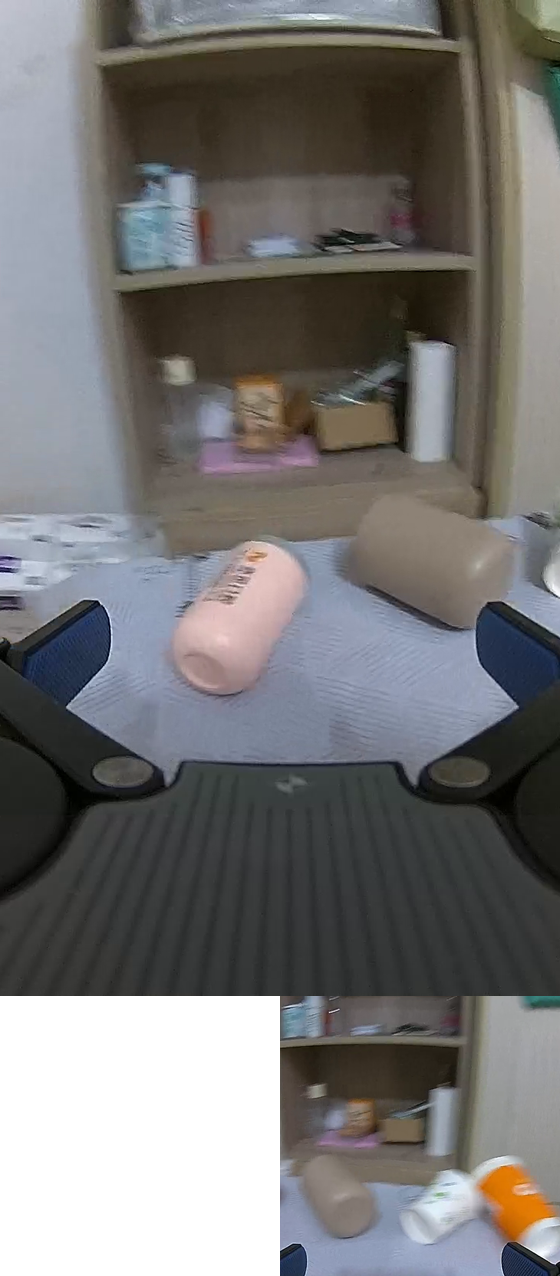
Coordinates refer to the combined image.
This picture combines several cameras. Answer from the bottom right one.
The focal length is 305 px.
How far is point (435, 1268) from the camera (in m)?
0.329
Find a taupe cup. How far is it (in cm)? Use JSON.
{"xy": [339, 1201], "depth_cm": 33.6}
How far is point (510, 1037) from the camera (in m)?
0.544
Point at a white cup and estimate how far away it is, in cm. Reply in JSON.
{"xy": [439, 1207], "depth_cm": 35.0}
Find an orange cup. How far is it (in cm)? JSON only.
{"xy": [519, 1203], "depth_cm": 34.9}
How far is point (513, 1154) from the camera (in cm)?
65.9
